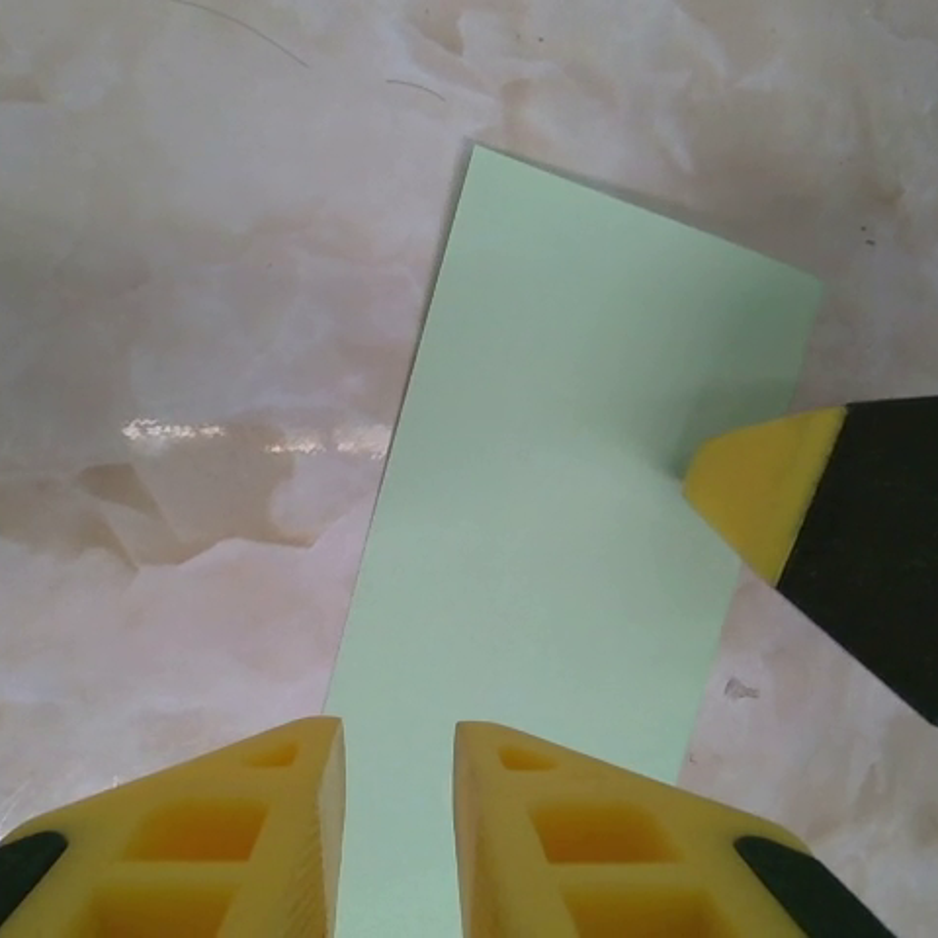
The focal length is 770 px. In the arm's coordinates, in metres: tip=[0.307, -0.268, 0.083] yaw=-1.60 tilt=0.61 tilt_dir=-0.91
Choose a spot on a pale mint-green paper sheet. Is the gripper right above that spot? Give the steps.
Pale mint-green paper sheet: at (546, 587)
Spot straight below the gripper: (238, 620)
Error right in the picture ≈ 0.075 m
Error up in the picture ≈ 0.000 m
Picture right, in the arm's axes = (cos(yaw), sin(yaw)) = (cos(-1.60), sin(-1.60)) = (-0.029, -1.000)
Picture up, in the arm's axes = (-sin(yaw), cos(yaw)) = (1.000, -0.029)
Move = error right × picture right + error up × picture up = 0.075 × (-0.029, -1.000) + 0.000 × (1.000, -0.029) = (-0.002, -0.075) m
New position = tip + move = (0.307, -0.268) + (-0.002, -0.075) = (0.305, -0.343) m
Length of the move = √((-0.002)² + (-0.075)²) = 0.075 m
Lined up (within 0.02 m)? 0.075 ≥ 0.02, so no
